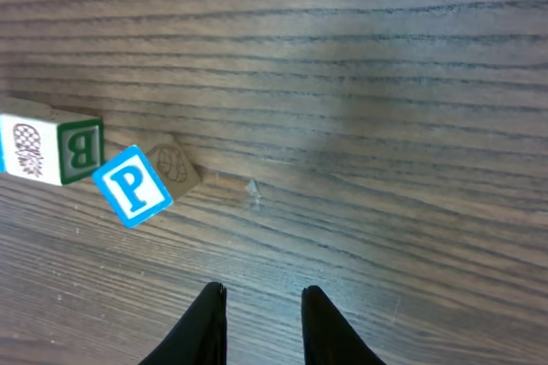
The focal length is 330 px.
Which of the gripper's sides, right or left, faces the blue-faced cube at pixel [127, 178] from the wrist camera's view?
left
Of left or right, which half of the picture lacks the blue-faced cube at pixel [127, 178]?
right
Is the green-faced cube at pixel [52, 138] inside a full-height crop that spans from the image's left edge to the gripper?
yes
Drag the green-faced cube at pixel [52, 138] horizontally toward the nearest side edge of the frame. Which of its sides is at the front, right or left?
left
